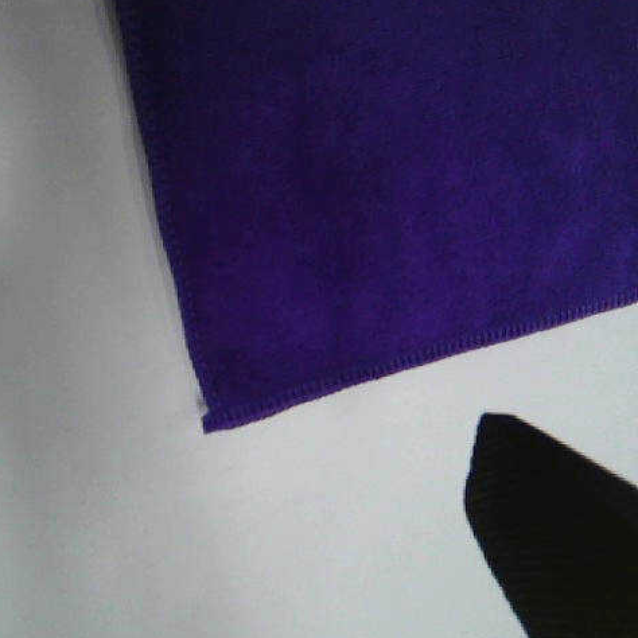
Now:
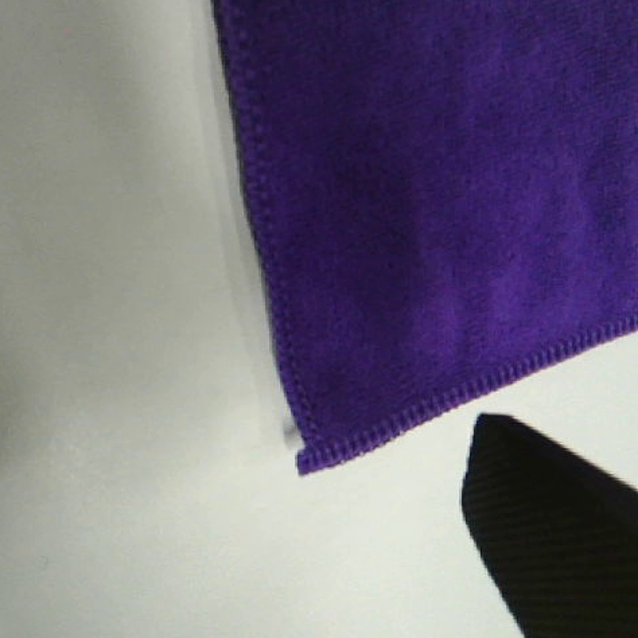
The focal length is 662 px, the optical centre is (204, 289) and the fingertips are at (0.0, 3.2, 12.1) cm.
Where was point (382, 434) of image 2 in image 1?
[270, 407]
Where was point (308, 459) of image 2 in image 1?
[210, 421]
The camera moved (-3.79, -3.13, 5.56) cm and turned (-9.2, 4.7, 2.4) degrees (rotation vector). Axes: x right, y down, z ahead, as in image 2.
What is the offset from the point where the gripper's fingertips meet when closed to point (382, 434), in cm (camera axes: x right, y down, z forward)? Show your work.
In image 1: (270, 407)
Lens distortion: small
With the camera's turn undone = (270, 407) rotated by (9.2, -4.7, -2.4) degrees = (217, 297)
Shift in x = 217 - 382 = -165 px
Pixels from centre = 217 - 204 = 13 px
Depth = (focal length * move right - pixels from centre * move ahead) / shift = (662 * (-3.79) - 13 * 5.56) / (-165) = (-2508.98 - 72.28) / (-165) = -2581.26 / (-165) = 15.6 cm
Right of the camera = (x - centre x) * depth / focal length = (382 - 204) * 15.6 / 662 = 4.2 cm
Down from the camera = (y - centre y) * depth / focal length = (434 - 289) * 15.6 / 662 = 3.4 cm
From the fingertips = (right, down, depth) - fingertips = (4.2, 3.4, 15.6) - (0.0, 3.2, 12.1) = (4.2, 0.2, 3.5) cm
Between the fingers? no
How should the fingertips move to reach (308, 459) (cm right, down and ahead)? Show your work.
In image 1: (210, 421)
Lens distortion: small
With the camera's turn undone = (210, 421) rotated by (9.2, -4.7, -2.4) degrees = (159, 314)
Shift in x = 159 - 308 = -149 px
Pixels from centre = 159 - 204 = -45 px
Depth = (focal length * move right - pixels from centre * move ahead) / shift = (662 * (-3.79) - (-45) * 5.56) / (-149) = (-2508.98 - (-250.2)) / (-149) = -2258.78 / (-149) = 15.2 cm
Right of the camera = (x - centre x) * depth / focal length = (308 - 204) * 15.2 / 662 = 2.4 cm
Down from the camera = (y - centre y) * depth / focal length = (459 - 289) * 15.2 / 662 = 3.9 cm
From the fingertips = (right, down, depth) - fingertips = (2.4, 3.9, 15.2) - (0.0, 3.2, 12.1) = (2.4, 0.7, 3.1) cm
Between the fingers? no
